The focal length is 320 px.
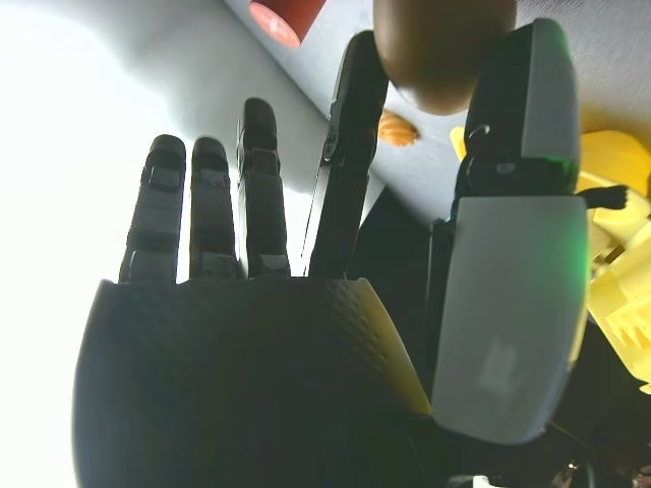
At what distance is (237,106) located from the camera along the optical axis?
0.315m

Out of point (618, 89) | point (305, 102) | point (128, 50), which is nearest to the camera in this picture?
point (618, 89)

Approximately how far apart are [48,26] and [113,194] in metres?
0.129

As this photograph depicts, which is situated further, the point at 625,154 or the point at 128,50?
the point at 128,50

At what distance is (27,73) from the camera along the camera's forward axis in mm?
224

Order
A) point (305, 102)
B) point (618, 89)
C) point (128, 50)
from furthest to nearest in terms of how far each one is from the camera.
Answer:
1. point (305, 102)
2. point (128, 50)
3. point (618, 89)

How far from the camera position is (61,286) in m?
0.294

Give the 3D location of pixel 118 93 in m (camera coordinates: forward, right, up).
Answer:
(0.258, -0.174, 0.133)

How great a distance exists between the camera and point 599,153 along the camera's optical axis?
123mm

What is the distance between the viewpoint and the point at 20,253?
272 millimetres

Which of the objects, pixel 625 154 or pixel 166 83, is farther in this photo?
pixel 166 83

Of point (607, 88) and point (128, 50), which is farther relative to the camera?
point (128, 50)

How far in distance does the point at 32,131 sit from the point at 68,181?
0.044m

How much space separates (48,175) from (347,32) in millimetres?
264

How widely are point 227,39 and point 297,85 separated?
0.283 feet

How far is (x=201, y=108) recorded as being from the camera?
297 millimetres

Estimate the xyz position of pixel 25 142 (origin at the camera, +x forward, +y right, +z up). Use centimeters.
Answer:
(24.2, -23.9, 8.7)

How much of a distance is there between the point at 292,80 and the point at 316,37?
0.129 metres

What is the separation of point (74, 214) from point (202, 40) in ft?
0.627

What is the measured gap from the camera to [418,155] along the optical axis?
31.2 cm

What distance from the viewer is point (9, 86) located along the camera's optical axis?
0.223 m

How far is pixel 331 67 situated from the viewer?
252mm

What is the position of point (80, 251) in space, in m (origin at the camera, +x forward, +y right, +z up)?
(0.291, -0.230, 0.002)
